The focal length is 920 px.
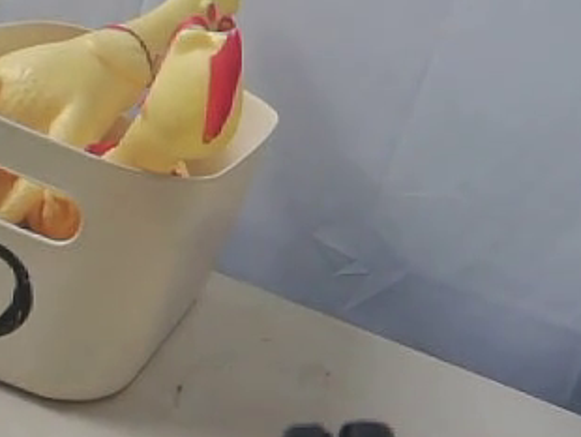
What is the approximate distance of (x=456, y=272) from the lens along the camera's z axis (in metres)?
0.828

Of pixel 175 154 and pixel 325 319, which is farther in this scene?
pixel 325 319

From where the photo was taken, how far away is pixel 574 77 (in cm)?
75.5

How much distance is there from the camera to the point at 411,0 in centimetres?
75.8

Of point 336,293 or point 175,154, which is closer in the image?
point 175,154

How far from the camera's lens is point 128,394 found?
0.535 metres

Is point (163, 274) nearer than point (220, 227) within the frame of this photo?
Yes

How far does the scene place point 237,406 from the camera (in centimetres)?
56.4

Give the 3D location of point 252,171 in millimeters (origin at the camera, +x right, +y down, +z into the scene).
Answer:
(-24, -30, 591)

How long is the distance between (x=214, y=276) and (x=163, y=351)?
0.142 meters

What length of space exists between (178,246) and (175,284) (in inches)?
1.69

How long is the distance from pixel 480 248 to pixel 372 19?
0.728 ft

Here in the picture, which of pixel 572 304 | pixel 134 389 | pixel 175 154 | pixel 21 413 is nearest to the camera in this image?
pixel 175 154

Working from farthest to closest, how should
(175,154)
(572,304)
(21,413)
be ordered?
(572,304) → (21,413) → (175,154)

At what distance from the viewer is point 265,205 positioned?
2.764 ft

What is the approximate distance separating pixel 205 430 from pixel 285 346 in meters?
0.142

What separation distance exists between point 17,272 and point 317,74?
1.281ft

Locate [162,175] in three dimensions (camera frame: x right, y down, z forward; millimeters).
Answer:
(-61, -21, 447)

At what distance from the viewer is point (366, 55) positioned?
30.65 inches

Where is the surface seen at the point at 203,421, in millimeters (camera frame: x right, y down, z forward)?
(-51, 118, 537)

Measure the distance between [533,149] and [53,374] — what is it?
0.460 m

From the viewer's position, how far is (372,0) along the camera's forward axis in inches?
30.07

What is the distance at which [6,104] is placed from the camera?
55.0cm
